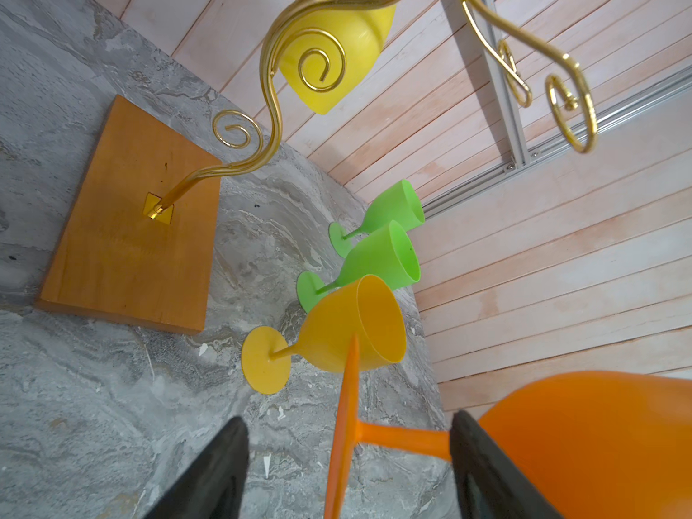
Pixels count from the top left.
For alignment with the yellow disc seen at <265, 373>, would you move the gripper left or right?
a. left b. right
a.
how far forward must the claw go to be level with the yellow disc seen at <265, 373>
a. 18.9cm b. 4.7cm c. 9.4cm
a.
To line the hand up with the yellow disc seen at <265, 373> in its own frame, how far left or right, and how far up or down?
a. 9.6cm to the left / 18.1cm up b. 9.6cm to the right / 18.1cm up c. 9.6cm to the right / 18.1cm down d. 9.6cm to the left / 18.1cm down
d.
